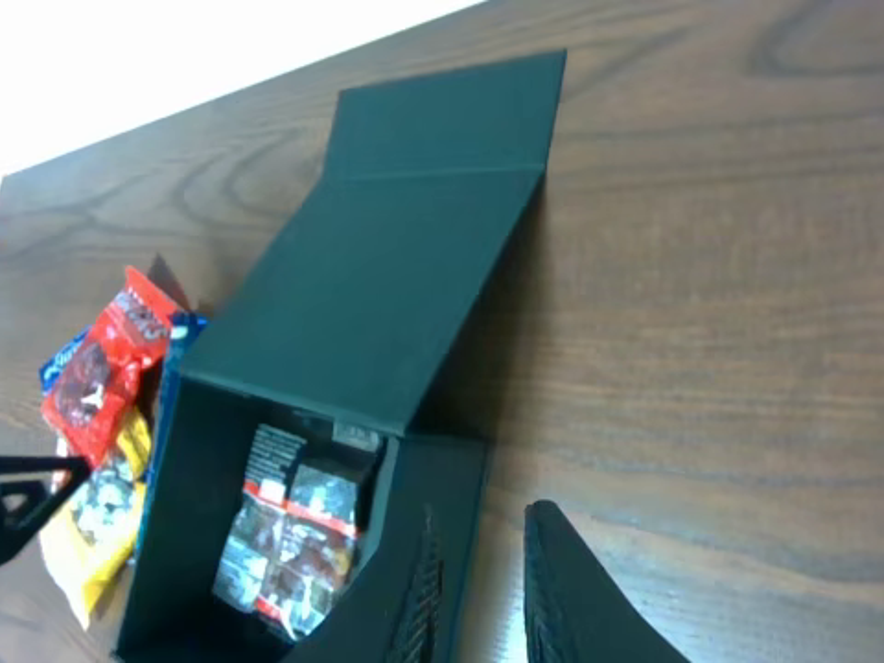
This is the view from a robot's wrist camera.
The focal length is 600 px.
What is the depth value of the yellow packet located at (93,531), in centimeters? ~50 centimeters
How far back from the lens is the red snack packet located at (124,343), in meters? ~0.52 meters
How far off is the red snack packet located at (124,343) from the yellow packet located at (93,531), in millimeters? ~160 millimeters
